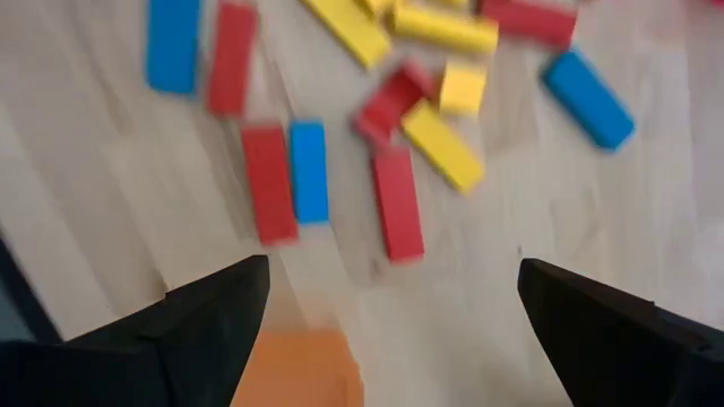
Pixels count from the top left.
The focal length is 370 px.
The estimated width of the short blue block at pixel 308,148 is 2.5 cm.
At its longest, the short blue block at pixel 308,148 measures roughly 7.6 cm.
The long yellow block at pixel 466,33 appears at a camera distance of 25.6 cm.
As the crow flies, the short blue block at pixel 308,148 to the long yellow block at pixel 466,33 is 13.9 cm.
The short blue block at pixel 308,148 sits 26.9 cm from the camera.
